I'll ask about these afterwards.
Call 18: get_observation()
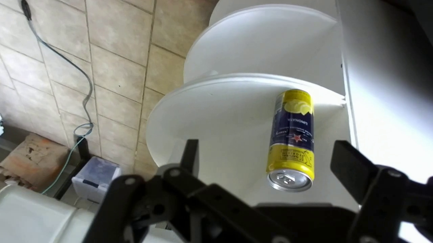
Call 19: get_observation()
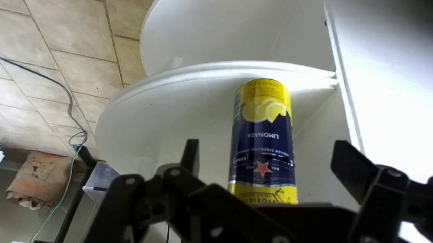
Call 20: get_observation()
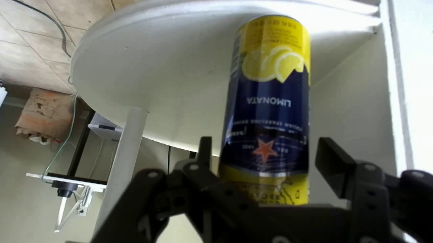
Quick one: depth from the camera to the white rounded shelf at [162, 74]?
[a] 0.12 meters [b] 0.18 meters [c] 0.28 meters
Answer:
c
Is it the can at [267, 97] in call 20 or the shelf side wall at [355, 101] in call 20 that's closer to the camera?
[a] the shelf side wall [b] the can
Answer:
b
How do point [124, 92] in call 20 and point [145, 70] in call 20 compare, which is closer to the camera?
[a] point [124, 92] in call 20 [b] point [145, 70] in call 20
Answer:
b
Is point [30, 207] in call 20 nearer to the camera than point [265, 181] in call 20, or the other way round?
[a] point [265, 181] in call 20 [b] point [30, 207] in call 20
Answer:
a
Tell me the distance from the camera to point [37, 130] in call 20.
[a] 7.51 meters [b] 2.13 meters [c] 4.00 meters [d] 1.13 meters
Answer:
b
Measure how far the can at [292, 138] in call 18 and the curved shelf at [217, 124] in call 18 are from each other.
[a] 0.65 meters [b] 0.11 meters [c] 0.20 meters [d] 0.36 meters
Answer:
c
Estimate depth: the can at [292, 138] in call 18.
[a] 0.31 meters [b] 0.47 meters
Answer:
a
